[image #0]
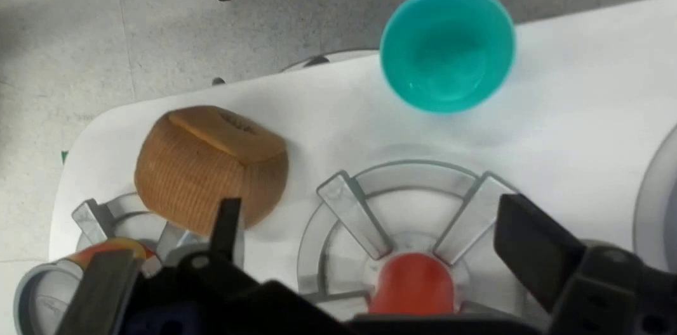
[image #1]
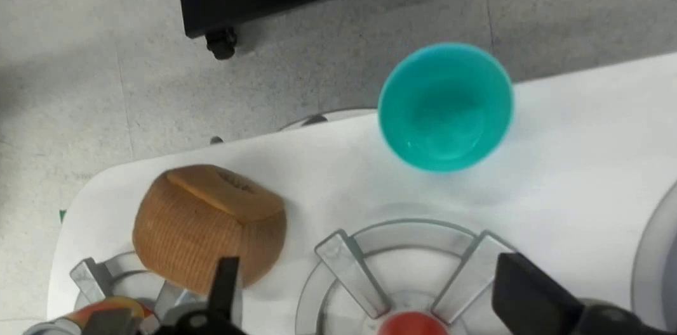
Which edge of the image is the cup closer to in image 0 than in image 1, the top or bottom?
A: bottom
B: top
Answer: B: top
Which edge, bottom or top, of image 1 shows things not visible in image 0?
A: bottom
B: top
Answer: B: top
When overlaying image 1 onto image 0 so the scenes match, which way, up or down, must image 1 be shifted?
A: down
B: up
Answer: B: up
